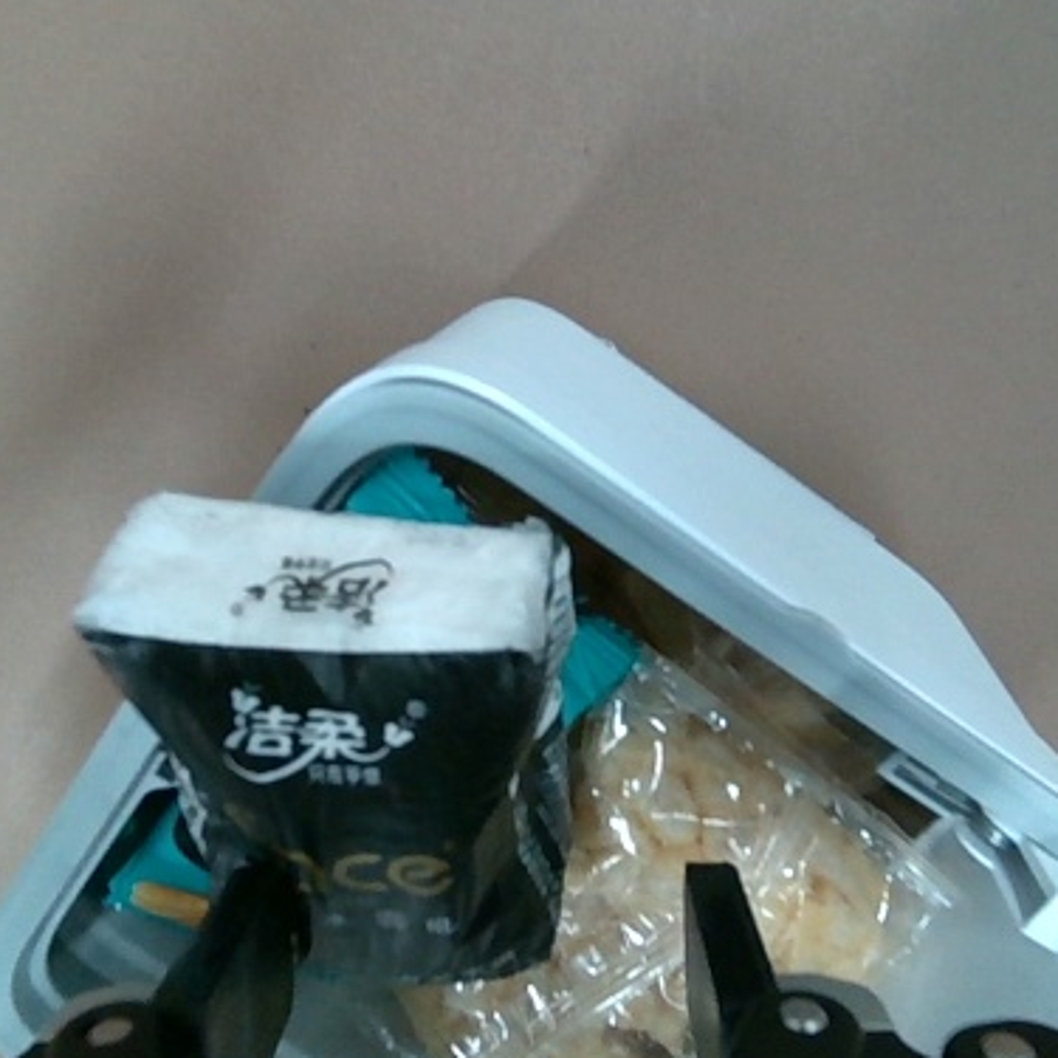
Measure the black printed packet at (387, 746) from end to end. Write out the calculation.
Physical size ≈ 5.4 cm
Endpoints: (153, 728), (563, 761)
Size in the image = √((563 − 153)² + (761 − 728)²) = 411 px
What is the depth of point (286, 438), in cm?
27.1
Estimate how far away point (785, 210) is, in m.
0.24
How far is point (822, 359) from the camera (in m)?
0.25
